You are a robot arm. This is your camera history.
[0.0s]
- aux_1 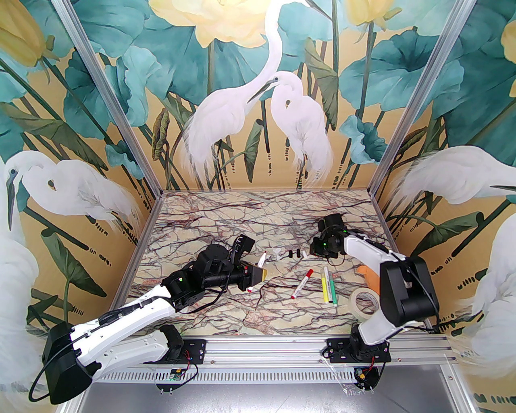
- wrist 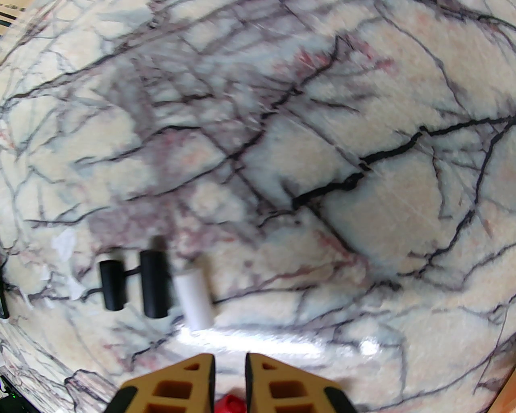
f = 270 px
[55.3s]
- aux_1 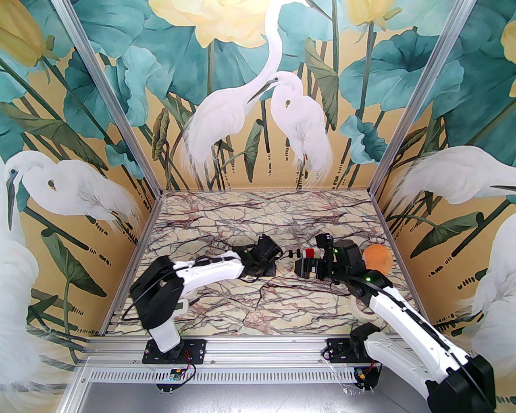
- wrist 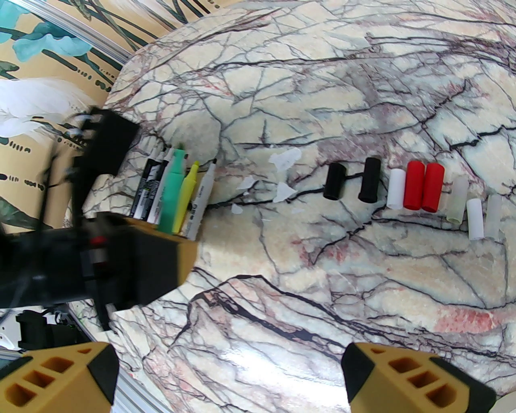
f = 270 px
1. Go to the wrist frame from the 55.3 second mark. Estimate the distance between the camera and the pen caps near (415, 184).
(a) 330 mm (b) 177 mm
(b)
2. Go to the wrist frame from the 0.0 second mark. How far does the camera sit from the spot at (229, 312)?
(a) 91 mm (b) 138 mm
(b)
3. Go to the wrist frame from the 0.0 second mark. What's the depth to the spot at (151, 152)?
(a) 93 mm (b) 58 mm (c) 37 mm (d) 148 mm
(d)
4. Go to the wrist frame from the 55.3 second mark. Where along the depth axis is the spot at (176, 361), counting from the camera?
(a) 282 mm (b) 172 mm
(a)
